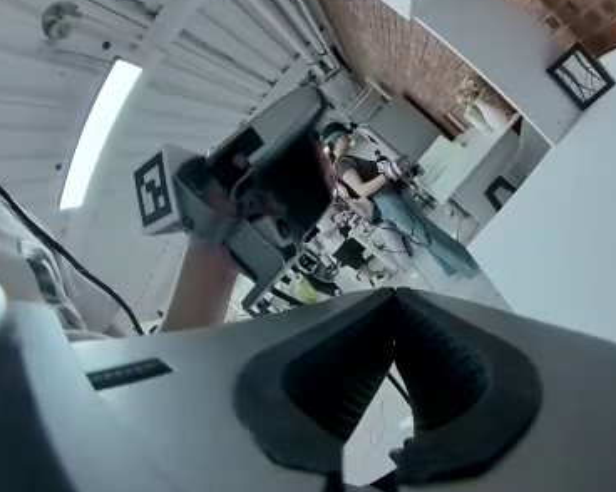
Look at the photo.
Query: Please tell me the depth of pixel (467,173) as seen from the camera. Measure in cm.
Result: Approximately 96 cm.
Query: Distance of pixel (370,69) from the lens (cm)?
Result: Approximately 238 cm.
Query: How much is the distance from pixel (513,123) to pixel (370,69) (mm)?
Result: Approximately 2197 mm.
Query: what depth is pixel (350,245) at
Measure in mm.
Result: Approximately 3591 mm.
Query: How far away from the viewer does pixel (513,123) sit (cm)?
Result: Approximately 79 cm.
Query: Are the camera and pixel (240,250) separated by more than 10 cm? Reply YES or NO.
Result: YES.
